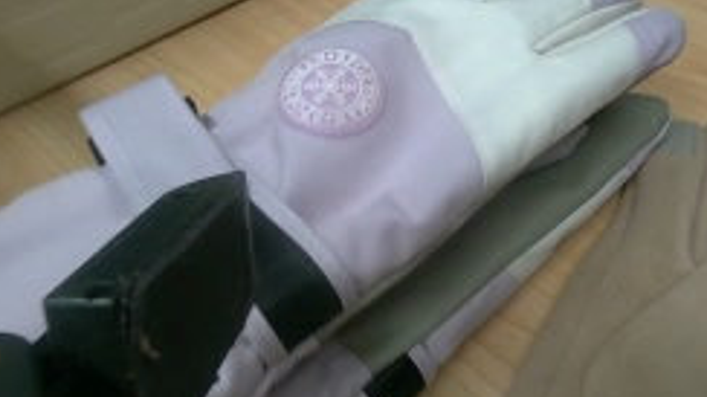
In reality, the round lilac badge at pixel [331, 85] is 2.7cm wide.
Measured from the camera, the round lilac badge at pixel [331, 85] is 17.3cm away.
